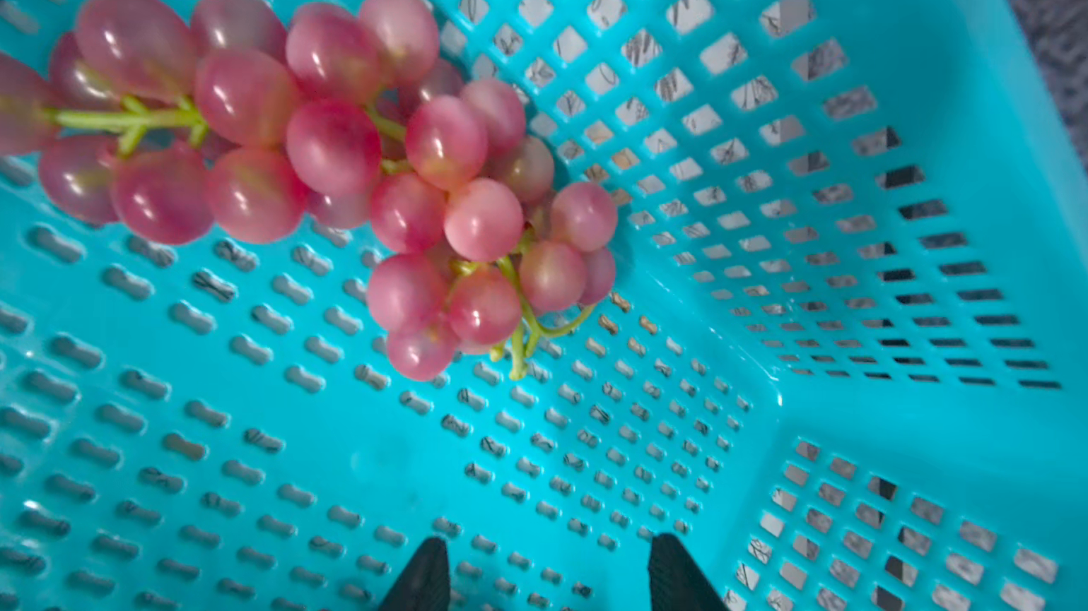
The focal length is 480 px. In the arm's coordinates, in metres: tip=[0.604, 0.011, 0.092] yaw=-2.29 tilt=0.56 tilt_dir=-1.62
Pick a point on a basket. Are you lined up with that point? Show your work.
Basket: at (958, 233)
Spot straight below the gripper: (452, 429)
Gap right in the image ≈ 0.088 m
Gap up in the image ≈ 0.059 m
Image right, in the arm's axes = (cos(yaw), sin(yaw)) = (cos(-2.29), sin(-2.29)) = (-0.659, -0.752)
Image up, in the arm's axes = (-sin(yaw), cos(yaw)) = (0.752, -0.659)
Move = gap right × image right + gap up × image up = 0.088 × (-0.659, -0.752) + 0.059 × (0.752, -0.659) = (-0.014, -0.105) m
Target = tip + move = (0.604, 0.011) + (-0.014, -0.105) = (0.590, -0.094) m
Distance to move = √((-0.014)² + (-0.105)²) = 0.106 m
Lined up (within 0.02 m)? 0.106 ≥ 0.02, so no
